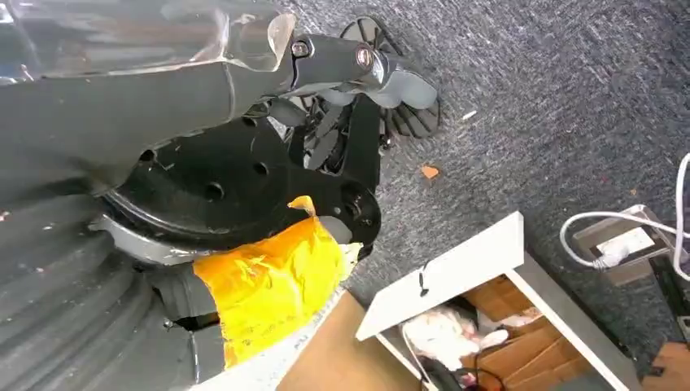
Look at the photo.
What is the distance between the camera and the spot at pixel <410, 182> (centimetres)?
approximately 65.0 centimetres
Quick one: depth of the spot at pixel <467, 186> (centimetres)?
approximately 60.8 centimetres
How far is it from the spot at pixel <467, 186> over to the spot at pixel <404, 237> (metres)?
approximately 0.171 metres
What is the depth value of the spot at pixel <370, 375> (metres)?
approximately 0.754 metres
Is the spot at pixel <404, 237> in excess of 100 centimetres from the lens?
no
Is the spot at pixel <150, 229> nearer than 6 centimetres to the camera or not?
no
